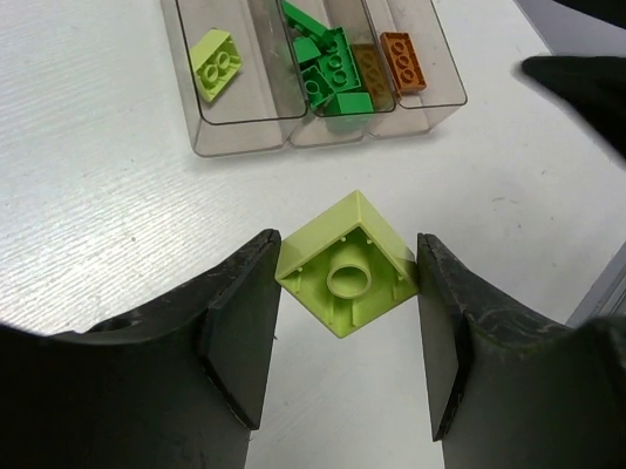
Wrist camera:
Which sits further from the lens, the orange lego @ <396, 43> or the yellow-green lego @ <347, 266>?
The orange lego.

